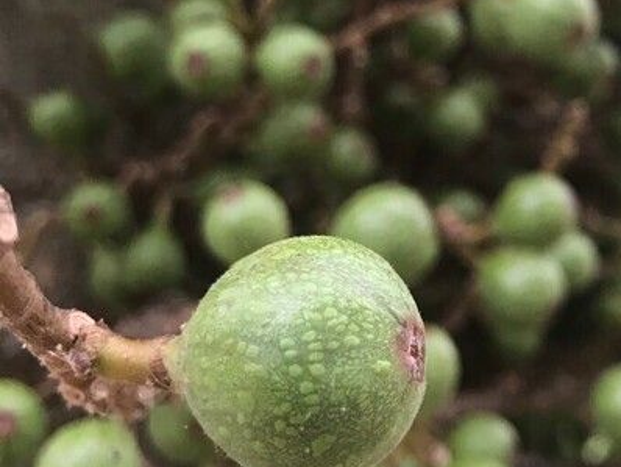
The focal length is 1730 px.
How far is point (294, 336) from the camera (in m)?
0.223
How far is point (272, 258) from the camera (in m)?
0.229
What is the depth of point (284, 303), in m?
0.225
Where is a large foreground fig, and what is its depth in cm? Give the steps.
Location: (303, 361)
Opposite edges: (206, 433), (403, 286)
Size in the image = √((403 - 206)² + (433 - 286)²) = 246 px
Actual size ≈ 3.2 cm
Distance = focal length · actual size / size in the image = 1730 · 3.2 / 246 = 22.5 cm
